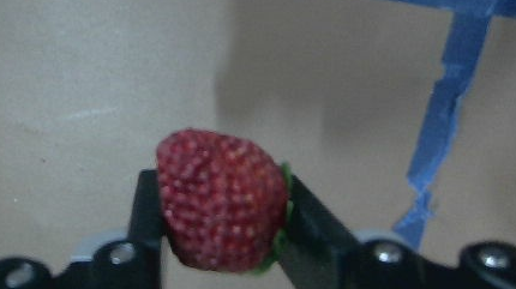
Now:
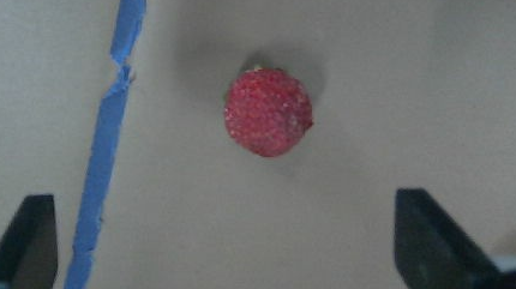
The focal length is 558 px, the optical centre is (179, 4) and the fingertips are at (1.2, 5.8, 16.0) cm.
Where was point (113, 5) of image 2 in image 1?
[415, 122]
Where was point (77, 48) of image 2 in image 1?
[366, 170]
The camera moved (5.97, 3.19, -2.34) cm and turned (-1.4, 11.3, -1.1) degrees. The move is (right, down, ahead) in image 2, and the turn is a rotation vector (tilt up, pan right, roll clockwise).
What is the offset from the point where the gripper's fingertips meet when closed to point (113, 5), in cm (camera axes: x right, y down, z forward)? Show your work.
In image 1: (415, 122)
Lens distortion: small
With the camera's turn undone = (415, 122) rotated by (1.4, -11.3, 1.1) degrees = (291, 104)
Disparity in x = 291 − 113 = 178 px
Pixels from centre = 291 − 179 = 112 px
Depth = (focal length × move right − pixels from centre × move ahead) ÷ disparity = (558 × 5.97 − 112 × (-2.34)) ÷ 178 = (3331.26 − (-262.08)) ÷ 178 = 3593.34 ÷ 178 = 20.2 cm
Right of the camera = (x − centre x) × depth ÷ focal length = (113 − 179) × 20.2 ÷ 558 = -2.4 cm
Down from the camera = (y − centre y) × depth ÷ focal length = (5 − 4) × 20.2 ÷ 558 = 0.0 cm
From the fingertips = (right, down, depth) − fingertips = (-2.4, 0.0, 20.2) − (1.2, 5.8, 16.0) = (-3.6, -5.8, 4.2) cm
Would the fingertips close on that exact spot? no
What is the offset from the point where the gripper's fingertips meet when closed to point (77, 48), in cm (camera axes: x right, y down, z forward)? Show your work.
In image 1: (366, 170)
Lens distortion: small
With the camera's turn undone = (366, 170) rotated by (1.4, -11.3, 1.1) degrees = (246, 151)
Disparity in x = 246 − 77 = 169 px
Pixels from centre = 246 − 179 = 67 px
Depth = (focal length × move right − pixels from centre × move ahead) ÷ disparity = (558 × 5.97 − 67 × (-2.34)) ÷ 169 = (3331.26 − (-156.78)) ÷ 169 = 3488.04 ÷ 169 = 20.6 cm
Right of the camera = (x − centre x) × depth ÷ focal length = (77 − 179) × 20.6 ÷ 558 = -3.8 cm
Down from the camera = (y − centre y) × depth ÷ focal length = (48 − 4) × 20.6 ÷ 558 = 1.6 cm
From the fingertips = (right, down, depth) − fingertips = (-3.8, 1.6, 20.6) − (1.2, 5.8, 16.0) = (-5.0, -4.2, 4.6) cm
Would the fingertips close on that exact spot? no
